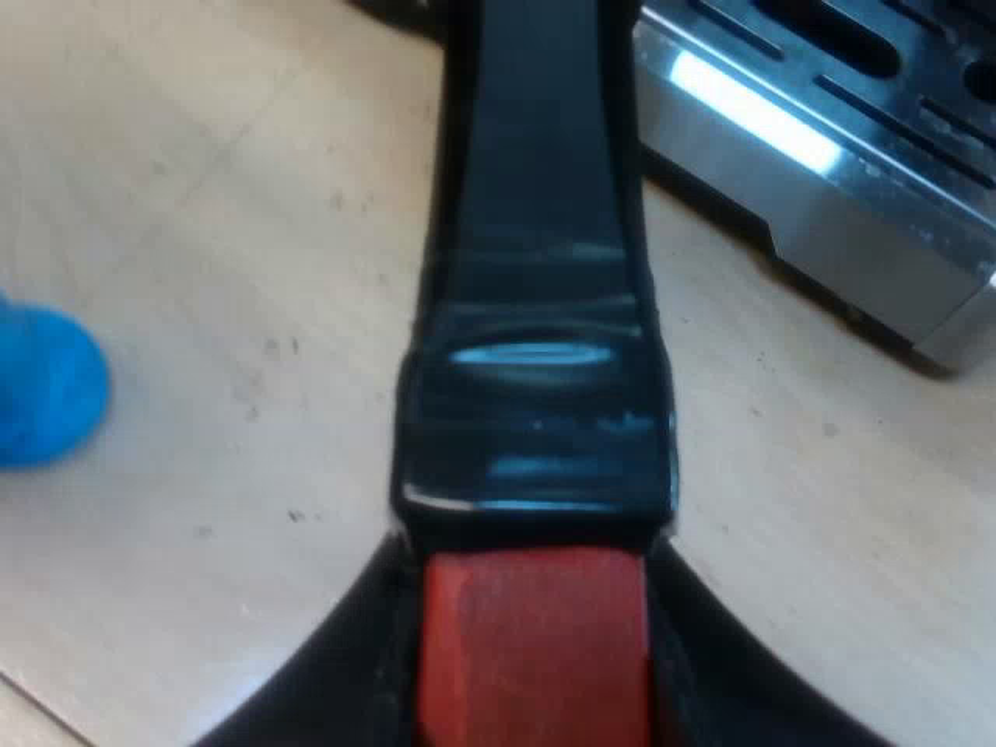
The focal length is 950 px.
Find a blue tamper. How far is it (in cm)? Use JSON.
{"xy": [45, 382], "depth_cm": 26.1}
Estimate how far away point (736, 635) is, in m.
0.08
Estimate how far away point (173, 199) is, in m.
0.32
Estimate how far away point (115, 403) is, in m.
0.29
